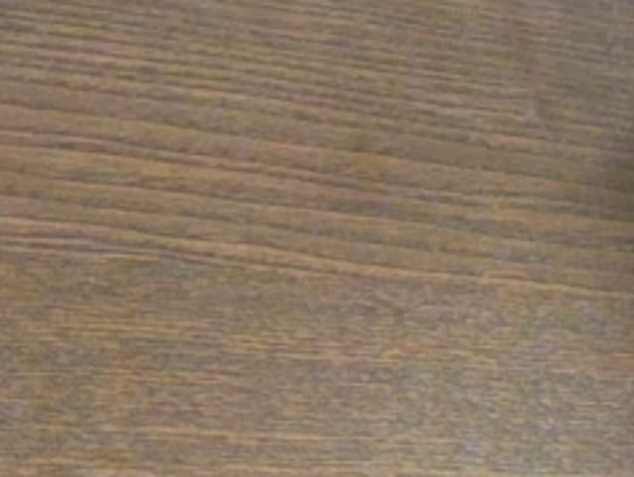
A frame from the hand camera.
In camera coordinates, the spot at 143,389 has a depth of 22.1 centimetres.
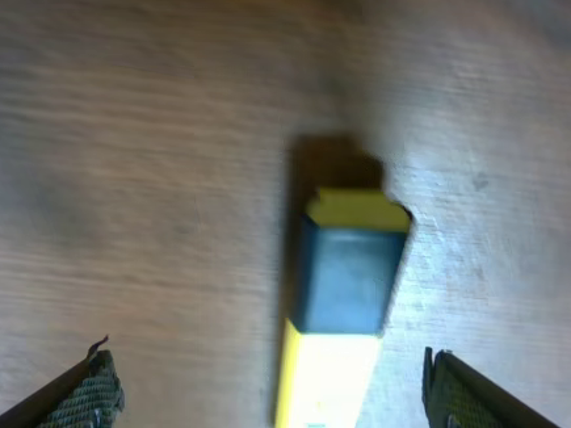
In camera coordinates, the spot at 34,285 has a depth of 11.5 centimetres.
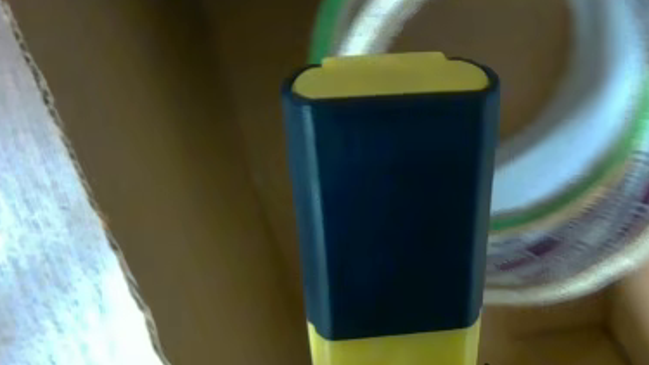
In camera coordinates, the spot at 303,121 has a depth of 6.3 centimetres.
